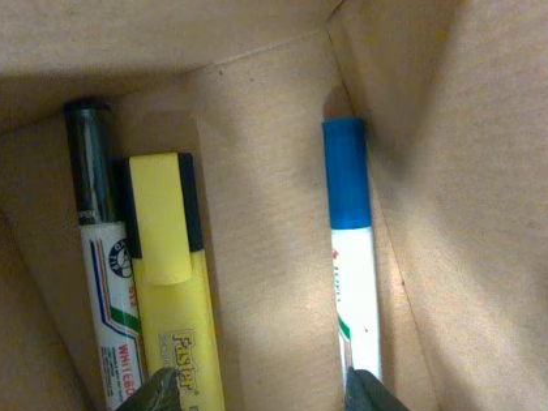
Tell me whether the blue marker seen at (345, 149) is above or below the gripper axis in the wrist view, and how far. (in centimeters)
3.7 cm up
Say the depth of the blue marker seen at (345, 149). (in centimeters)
14.5 cm
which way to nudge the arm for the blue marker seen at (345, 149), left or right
right
